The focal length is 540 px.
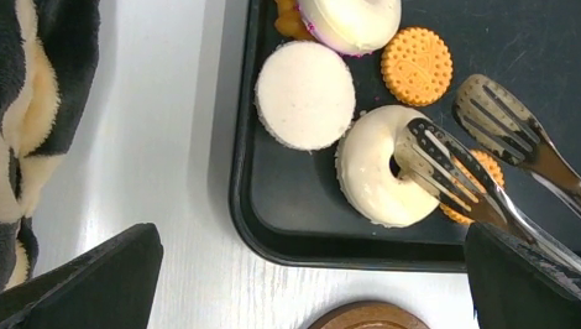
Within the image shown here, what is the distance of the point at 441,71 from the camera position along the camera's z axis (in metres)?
0.33

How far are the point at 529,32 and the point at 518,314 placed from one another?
1.012ft

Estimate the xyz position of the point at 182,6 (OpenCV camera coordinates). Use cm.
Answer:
(-5.9, -8.6, 29.4)

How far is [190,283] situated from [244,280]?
0.03 metres

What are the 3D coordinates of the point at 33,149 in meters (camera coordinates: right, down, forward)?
(-0.100, -0.006, 0.214)

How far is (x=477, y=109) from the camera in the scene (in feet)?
1.05

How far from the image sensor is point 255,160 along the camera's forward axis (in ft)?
1.00

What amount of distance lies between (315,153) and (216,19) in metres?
0.10

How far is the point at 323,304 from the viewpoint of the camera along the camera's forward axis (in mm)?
318

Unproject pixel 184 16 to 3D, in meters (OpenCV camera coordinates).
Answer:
(-0.057, -0.081, 0.295)

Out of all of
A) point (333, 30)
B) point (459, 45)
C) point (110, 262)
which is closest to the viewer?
point (110, 262)

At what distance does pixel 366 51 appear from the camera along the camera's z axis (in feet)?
0.94

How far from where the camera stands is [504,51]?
35.8 cm

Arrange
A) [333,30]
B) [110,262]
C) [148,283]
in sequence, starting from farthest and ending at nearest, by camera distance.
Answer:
1. [333,30]
2. [148,283]
3. [110,262]

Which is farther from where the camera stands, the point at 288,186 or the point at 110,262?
the point at 288,186

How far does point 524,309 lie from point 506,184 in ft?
0.89

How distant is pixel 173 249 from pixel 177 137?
0.198ft

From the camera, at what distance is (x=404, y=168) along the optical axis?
0.30 m

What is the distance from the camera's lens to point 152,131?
0.29 m

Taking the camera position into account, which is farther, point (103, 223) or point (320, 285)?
point (320, 285)

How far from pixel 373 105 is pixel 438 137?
5.3cm

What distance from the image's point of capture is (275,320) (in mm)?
310

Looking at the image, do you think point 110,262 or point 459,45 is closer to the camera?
point 110,262
